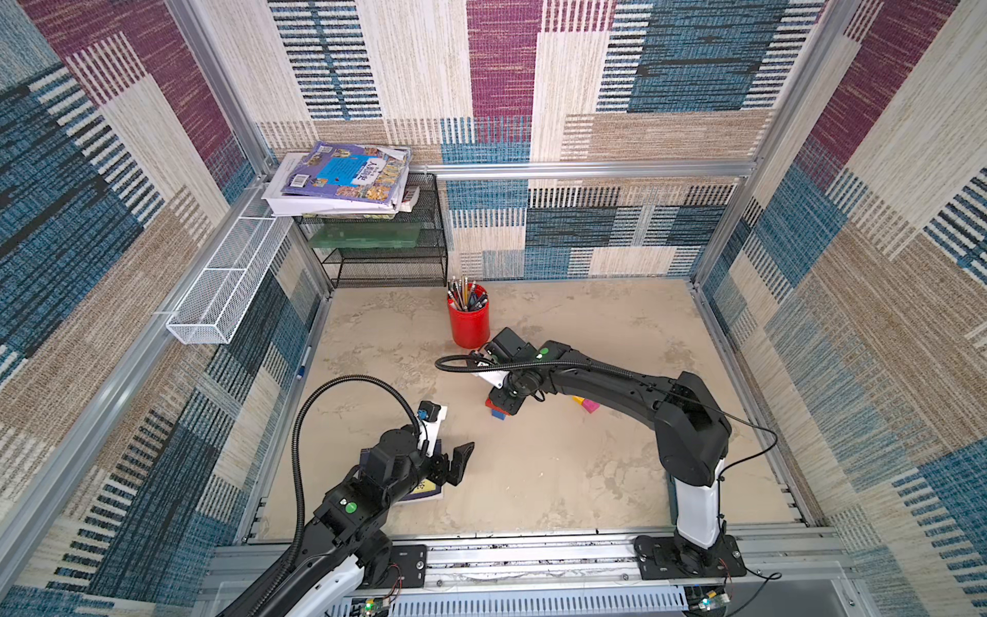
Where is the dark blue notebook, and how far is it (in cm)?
(427, 487), 82.9 cm
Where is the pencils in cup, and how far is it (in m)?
(463, 295), 1.025 m
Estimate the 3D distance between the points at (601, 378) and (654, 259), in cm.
77.8
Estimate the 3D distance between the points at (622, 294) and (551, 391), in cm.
65.9
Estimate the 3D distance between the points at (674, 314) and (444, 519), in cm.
83.9
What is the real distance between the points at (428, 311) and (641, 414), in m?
0.77
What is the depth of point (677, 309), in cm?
116.2
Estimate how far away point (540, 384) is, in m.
0.65
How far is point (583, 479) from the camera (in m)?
0.85
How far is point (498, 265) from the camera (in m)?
1.22
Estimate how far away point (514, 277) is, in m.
1.27
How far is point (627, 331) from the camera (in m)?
1.12
